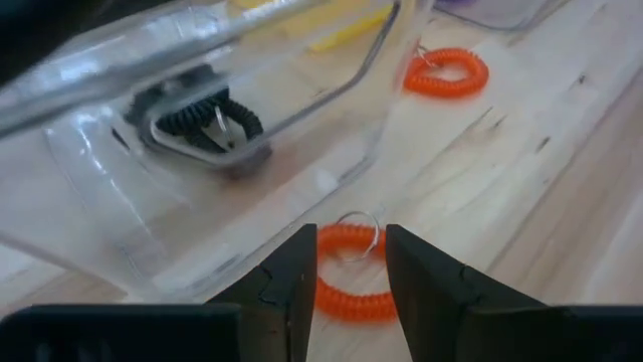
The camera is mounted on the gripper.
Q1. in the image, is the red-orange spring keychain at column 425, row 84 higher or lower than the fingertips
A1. higher

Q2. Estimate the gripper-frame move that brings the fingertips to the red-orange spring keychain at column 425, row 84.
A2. 2.2 in to the right, then 1.7 in up, then 4.9 in forward

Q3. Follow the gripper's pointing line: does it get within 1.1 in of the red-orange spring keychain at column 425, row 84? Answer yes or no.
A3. no

